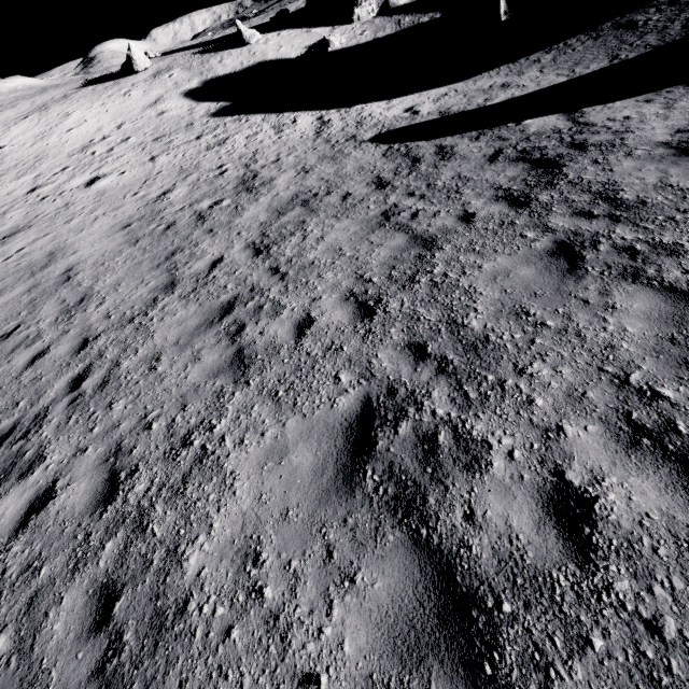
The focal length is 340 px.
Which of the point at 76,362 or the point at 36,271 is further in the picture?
the point at 36,271

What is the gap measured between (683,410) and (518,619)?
2.30 metres

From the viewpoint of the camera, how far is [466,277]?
539 centimetres

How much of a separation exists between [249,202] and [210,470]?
377 inches

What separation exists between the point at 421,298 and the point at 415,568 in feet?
11.9

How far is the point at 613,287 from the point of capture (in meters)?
4.34

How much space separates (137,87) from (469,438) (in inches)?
1345

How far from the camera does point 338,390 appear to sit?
4.36 m

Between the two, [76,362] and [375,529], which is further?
[76,362]

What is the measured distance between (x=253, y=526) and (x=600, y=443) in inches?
128

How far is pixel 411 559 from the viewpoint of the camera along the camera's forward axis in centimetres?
277

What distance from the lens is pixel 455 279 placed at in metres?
5.43

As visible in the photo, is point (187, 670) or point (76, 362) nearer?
point (187, 670)

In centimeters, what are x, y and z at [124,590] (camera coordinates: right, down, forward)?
(-204, 228, 319)

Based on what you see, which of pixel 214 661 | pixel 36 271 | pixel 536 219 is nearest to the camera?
pixel 214 661

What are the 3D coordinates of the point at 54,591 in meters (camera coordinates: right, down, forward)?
(-2.85, 2.43, 3.39)

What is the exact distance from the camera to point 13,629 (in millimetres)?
3232

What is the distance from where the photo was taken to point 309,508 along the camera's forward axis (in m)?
3.31

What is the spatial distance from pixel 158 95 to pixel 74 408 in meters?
28.2

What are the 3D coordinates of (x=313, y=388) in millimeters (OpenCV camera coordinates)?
(-401, 570, 4500)

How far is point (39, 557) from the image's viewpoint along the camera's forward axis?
372 centimetres

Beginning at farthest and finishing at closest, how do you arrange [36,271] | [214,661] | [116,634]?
[36,271], [116,634], [214,661]

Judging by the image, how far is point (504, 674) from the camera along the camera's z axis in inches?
85.0
